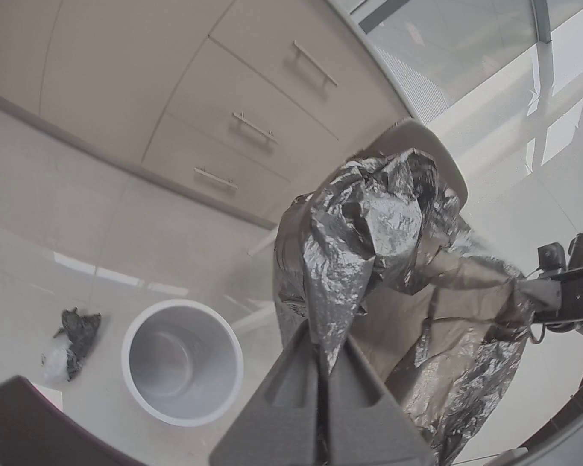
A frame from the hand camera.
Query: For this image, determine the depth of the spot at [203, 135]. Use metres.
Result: 0.562 m
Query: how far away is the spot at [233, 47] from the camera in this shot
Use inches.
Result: 14.8 in
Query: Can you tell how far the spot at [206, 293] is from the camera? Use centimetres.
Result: 71.3 cm
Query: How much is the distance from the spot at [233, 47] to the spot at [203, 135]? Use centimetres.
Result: 25.4 cm
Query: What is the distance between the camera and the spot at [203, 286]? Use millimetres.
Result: 718 mm
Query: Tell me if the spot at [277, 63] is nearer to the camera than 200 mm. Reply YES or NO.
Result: NO
